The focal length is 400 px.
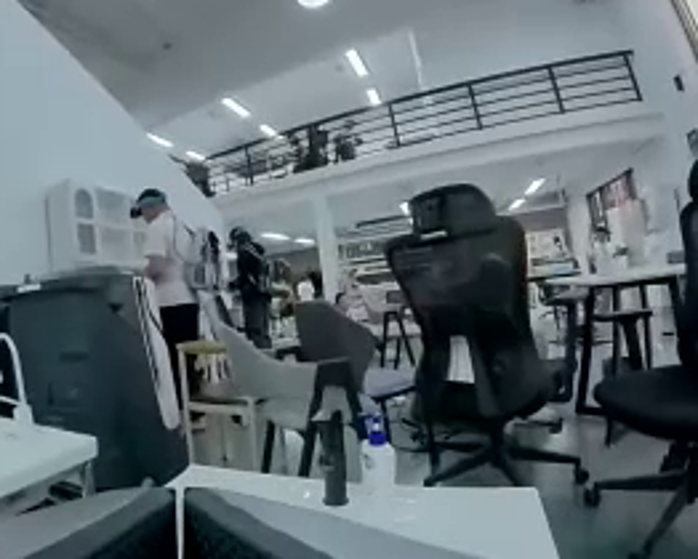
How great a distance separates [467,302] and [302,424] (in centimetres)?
68.4

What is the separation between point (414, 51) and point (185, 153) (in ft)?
15.95

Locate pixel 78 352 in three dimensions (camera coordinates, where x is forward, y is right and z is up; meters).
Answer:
(1.257, -0.992, -0.282)

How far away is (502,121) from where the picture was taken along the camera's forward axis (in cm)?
582.8

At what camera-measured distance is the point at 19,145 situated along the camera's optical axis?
220.7 centimetres

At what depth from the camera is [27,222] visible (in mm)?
2198

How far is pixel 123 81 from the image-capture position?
6.33m

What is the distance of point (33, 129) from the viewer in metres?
2.37

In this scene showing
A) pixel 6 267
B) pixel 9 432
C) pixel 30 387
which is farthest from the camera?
pixel 6 267

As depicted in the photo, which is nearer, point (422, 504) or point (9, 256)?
point (422, 504)

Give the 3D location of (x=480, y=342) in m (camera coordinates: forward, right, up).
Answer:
(1.421, 0.445, -0.202)

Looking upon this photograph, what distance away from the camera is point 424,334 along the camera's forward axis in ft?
5.23

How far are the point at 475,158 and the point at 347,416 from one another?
5133 millimetres

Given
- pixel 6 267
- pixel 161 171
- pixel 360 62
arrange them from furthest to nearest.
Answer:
pixel 360 62 > pixel 161 171 > pixel 6 267

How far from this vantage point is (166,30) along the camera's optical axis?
225.66 inches

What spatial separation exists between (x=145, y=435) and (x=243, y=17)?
22.613 ft

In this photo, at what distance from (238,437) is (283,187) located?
193.44 inches

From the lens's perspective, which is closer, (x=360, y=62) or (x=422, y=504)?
(x=422, y=504)

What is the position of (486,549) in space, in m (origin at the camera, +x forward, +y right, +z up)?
(0.542, 0.222, -0.370)

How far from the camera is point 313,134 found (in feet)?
21.89

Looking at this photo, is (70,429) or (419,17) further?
(419,17)

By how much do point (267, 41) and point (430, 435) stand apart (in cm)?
654.6

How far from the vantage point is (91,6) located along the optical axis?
179.35 inches
